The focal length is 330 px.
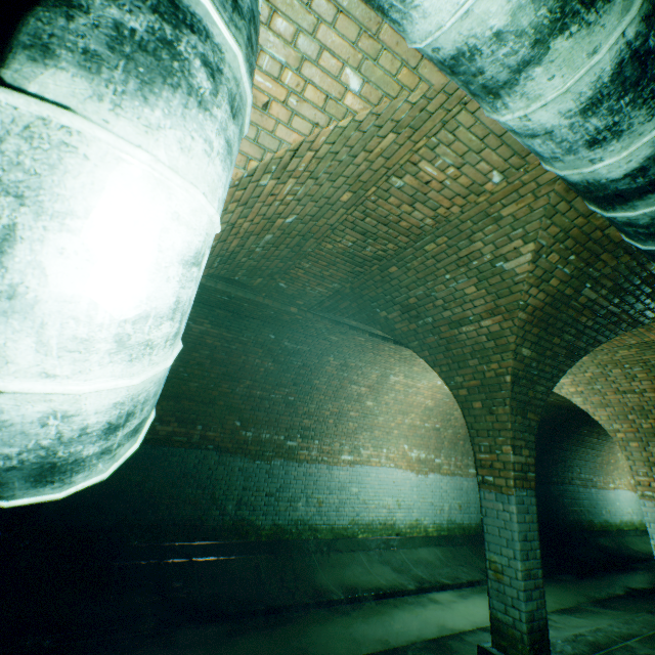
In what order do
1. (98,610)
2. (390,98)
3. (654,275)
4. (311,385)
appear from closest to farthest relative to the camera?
(390,98) < (654,275) < (98,610) < (311,385)

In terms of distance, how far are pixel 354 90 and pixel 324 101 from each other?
199 millimetres

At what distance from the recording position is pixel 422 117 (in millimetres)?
2342

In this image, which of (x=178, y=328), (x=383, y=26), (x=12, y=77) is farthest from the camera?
(x=383, y=26)

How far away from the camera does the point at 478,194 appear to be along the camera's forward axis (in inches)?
118

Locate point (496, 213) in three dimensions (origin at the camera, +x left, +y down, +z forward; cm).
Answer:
(-162, -109, 312)

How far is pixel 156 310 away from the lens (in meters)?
0.82

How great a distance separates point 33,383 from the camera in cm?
71

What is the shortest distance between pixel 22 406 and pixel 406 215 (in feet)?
10.8

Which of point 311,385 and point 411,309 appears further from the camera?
point 311,385

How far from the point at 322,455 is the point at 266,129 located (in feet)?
24.5

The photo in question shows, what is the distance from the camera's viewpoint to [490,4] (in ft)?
3.39

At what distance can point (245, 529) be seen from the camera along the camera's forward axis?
22.3 ft

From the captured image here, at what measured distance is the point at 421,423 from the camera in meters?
9.75

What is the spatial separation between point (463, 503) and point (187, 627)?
27.4ft

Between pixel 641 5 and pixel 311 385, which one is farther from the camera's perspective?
pixel 311 385

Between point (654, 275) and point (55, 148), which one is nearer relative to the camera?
point (55, 148)

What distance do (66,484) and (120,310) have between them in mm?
660

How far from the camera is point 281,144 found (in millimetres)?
2201

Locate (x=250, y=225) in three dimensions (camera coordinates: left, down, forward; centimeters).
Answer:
(74, -98, 314)

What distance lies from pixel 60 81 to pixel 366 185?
267 cm

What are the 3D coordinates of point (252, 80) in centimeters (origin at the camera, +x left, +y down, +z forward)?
(25, -81, 107)

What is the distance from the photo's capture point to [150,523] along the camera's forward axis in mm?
6020
